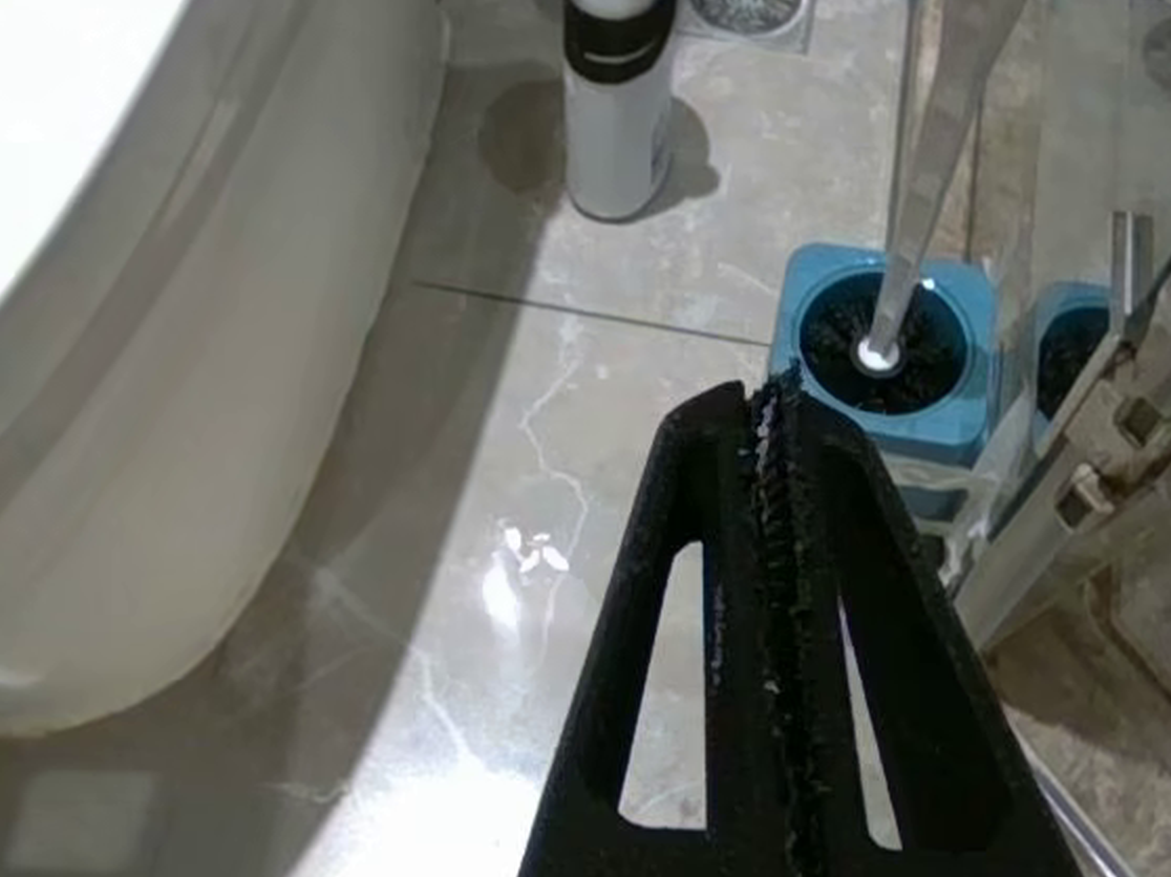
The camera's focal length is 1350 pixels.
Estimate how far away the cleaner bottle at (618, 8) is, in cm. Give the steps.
Actual size ≈ 6.0 cm
Edge pixels: (565, 7), (674, 11)
Size in the image = √((674 − 565)² + (11 − 7)²) = 109 px
Distance from the camera = focal length × actual size ÷ size in the image = 1350 × 6.0 ÷ 109 = 74.3 cm
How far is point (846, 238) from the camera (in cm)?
85.4
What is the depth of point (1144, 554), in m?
0.740
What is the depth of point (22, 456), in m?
0.419
